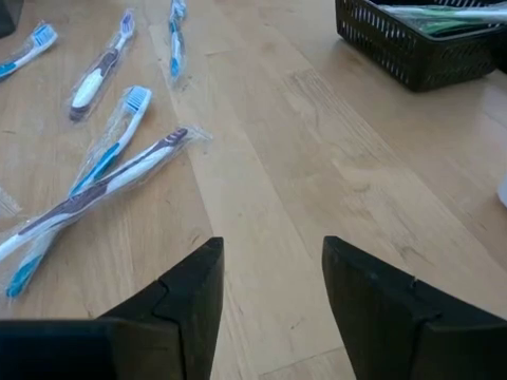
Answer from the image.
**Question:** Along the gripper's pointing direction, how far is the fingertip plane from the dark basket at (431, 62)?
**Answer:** 0.182 meters

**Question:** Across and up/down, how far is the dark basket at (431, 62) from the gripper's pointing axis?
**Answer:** right 0.135 meters / up 0.057 meters

